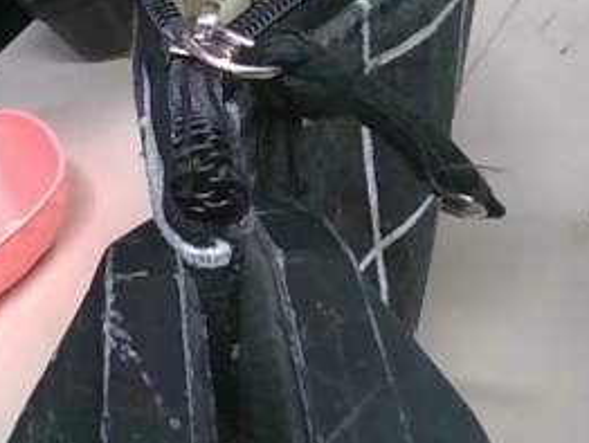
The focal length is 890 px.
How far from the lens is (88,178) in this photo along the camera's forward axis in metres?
0.405

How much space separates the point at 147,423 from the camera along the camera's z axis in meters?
0.063

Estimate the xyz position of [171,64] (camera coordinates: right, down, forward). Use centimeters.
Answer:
(-1.4, -1.8, 10.2)

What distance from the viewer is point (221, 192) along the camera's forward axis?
88mm

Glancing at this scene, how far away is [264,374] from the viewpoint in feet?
0.229

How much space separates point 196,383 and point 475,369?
0.164 metres

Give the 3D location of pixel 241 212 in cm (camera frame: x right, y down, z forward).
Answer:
(-0.5, -0.1, 8.5)

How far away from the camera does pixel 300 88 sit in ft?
0.346

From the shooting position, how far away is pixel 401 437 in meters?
0.065

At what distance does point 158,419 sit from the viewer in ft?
0.208

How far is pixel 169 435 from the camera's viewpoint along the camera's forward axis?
2.46 inches

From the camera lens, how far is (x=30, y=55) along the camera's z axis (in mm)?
580

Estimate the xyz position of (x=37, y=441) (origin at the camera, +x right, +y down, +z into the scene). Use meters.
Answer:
(-0.019, 0.017, 0.065)
